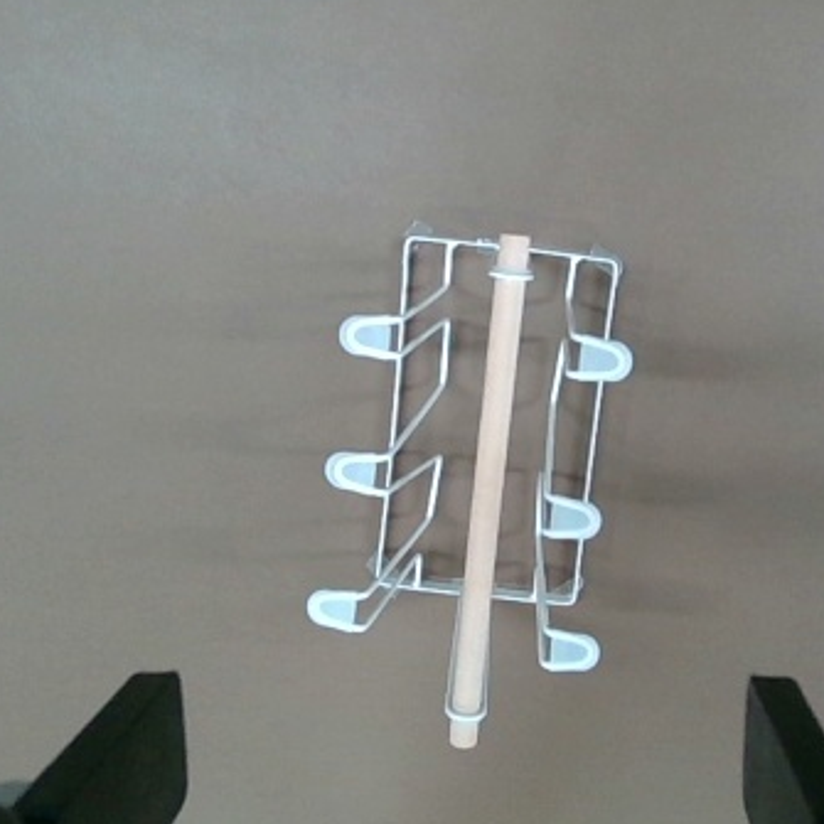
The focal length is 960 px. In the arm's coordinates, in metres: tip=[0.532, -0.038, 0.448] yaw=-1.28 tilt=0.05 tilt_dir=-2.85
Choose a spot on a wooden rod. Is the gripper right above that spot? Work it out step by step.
Wooden rod: pixel (471, 662)
Spot straight below the gripper: (502, 429)
Error right in the image ≈ -0.017 m
Error up in the image ≈ -0.116 m
Image right, in the arm's axes = (cos(yaw), sin(yaw)) = (cos(-1.28), sin(-1.28)) = (0.287, -0.958)
Image up, in the arm's axes = (-sin(yaw), cos(yaw)) = (0.958, 0.287)
Move = error right × image right + error up × image up = -0.017 × (0.287, -0.958) + (-0.116) × (0.958, 0.287) = (-0.116, -0.017) m
New position = tip + move = (0.532, -0.038) + (-0.116, -0.017) = (0.416, -0.055) m
Length of the move = √((-0.116)² + (-0.017)²) = 0.117 m
Lined up (within 0.02 m)? 0.117 ≥ 0.02, so no
